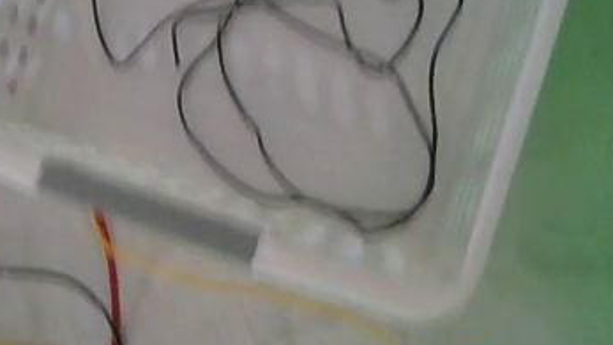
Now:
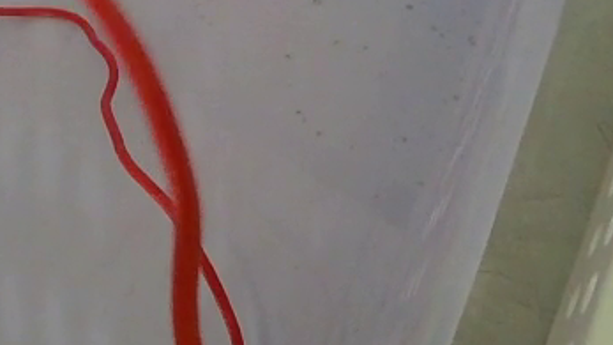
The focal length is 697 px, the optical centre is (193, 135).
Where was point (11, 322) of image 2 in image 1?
out of view
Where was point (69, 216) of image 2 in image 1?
out of view
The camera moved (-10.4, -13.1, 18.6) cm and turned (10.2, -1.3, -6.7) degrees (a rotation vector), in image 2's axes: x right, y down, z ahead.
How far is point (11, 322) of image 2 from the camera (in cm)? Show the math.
In image 1: out of view, so can't triangulate
Depth by eye ~ 20.7 cm
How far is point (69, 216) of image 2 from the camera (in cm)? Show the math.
In image 1: out of view, so can't triangulate
Depth by eye ~ 21.2 cm
